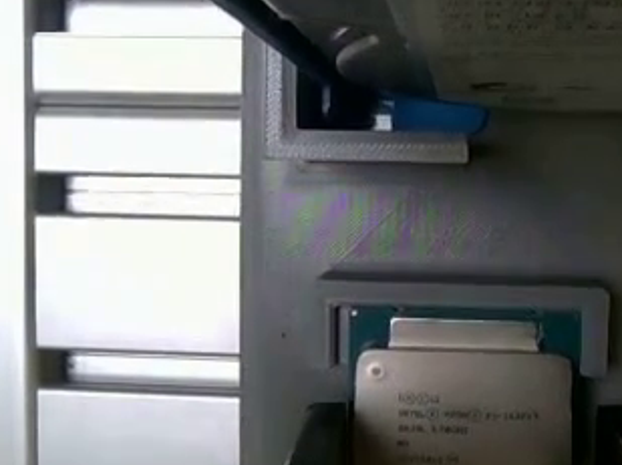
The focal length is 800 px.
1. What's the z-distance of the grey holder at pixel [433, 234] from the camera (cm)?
about 15.9 cm
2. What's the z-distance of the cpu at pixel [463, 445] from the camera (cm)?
about 14.7 cm
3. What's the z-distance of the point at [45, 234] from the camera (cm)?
about 18.3 cm
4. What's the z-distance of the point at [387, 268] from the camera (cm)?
about 16.1 cm
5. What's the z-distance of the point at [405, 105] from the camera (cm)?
about 13.9 cm
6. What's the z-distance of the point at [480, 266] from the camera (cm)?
about 15.7 cm
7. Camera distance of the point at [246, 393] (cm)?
about 17.0 cm
